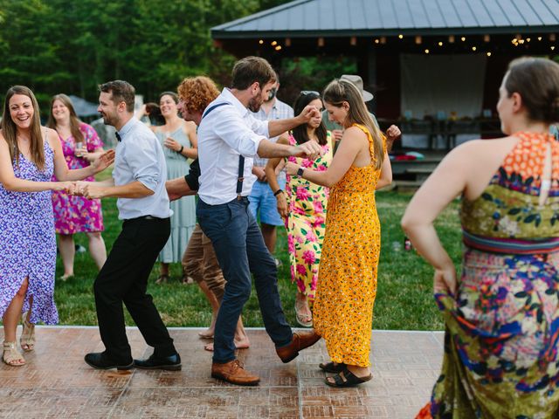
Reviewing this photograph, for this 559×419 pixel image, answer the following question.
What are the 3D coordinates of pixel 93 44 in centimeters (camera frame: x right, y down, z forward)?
(-1188, -1054, 4372)

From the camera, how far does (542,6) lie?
15.2 m

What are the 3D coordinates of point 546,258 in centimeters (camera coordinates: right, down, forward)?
(103, 19, 264)

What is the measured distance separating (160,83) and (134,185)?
38.8 metres

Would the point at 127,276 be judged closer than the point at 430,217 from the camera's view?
No

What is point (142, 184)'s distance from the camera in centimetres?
444

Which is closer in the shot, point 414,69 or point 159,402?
point 159,402

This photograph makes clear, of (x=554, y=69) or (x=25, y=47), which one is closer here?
(x=554, y=69)

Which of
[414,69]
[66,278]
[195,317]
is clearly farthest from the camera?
[414,69]

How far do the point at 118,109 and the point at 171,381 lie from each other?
184 cm

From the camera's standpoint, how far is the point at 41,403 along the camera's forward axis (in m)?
4.19

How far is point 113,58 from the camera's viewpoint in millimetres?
44188

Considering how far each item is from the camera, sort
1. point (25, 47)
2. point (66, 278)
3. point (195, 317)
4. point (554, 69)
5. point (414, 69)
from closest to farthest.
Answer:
point (554, 69) → point (195, 317) → point (66, 278) → point (414, 69) → point (25, 47)

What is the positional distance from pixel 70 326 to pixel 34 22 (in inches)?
1666

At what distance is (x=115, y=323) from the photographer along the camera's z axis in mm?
4621

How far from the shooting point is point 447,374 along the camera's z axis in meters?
2.84

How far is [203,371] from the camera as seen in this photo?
4766 millimetres

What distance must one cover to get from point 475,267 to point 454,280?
0.38ft

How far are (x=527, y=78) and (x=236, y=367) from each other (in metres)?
2.76

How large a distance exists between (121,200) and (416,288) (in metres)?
3.59

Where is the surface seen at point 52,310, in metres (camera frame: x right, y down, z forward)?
(-1.73, 0.77, 5.23)

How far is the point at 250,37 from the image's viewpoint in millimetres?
14359

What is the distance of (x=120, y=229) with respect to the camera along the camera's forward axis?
1095 cm
